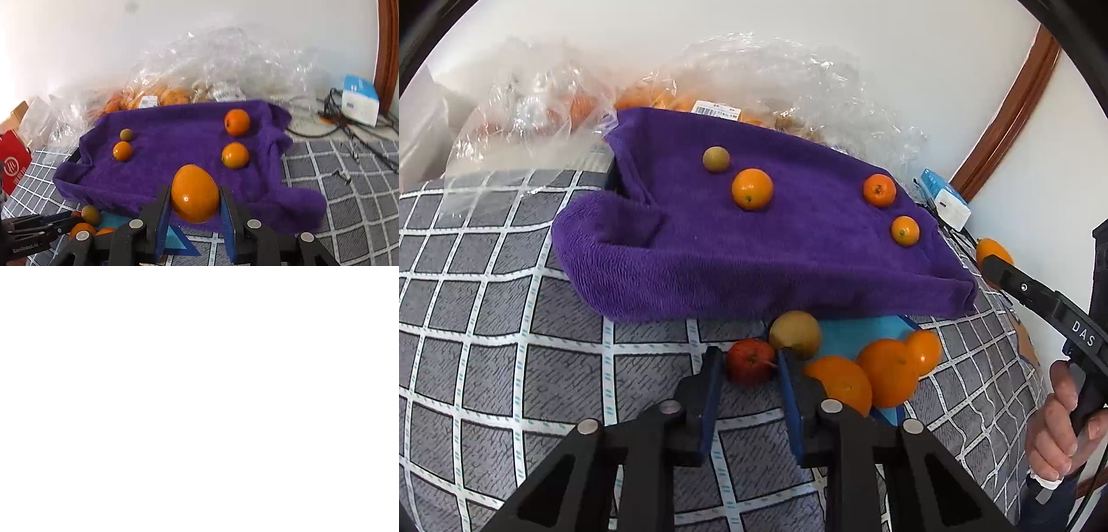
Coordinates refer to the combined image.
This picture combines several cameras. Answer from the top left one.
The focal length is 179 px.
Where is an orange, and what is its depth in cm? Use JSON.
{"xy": [194, 193], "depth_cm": 9.9}
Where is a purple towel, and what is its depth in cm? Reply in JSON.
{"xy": [180, 151], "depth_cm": 27.4}
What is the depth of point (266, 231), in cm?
6.8
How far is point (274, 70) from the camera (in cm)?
32.6
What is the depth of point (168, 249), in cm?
16.3
